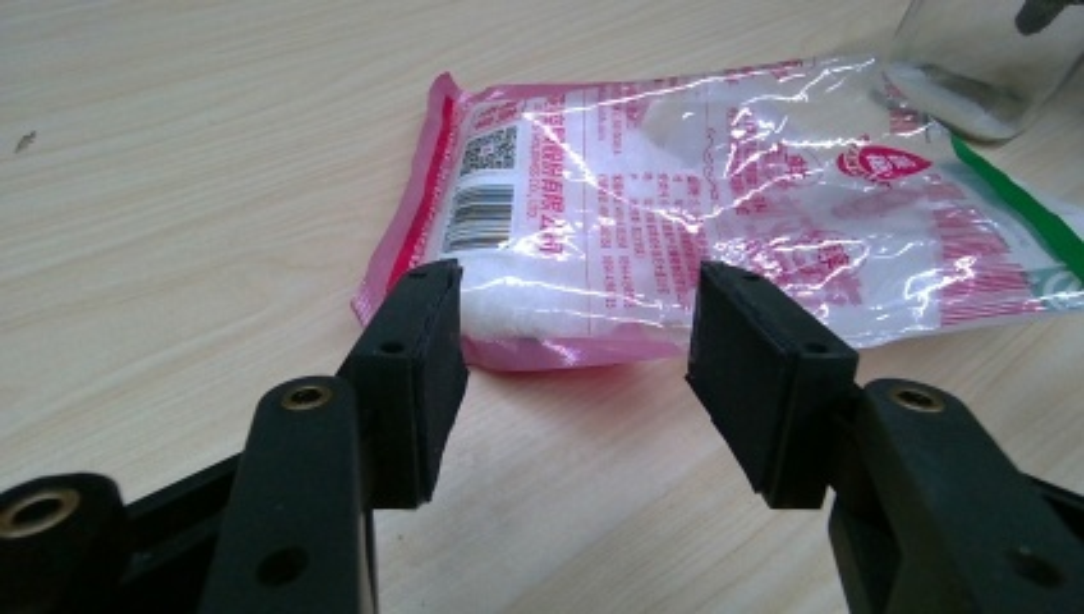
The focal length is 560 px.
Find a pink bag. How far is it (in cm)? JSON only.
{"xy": [665, 216], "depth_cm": 18.6}
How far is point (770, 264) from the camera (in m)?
0.166
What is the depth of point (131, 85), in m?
0.279
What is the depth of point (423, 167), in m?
0.215
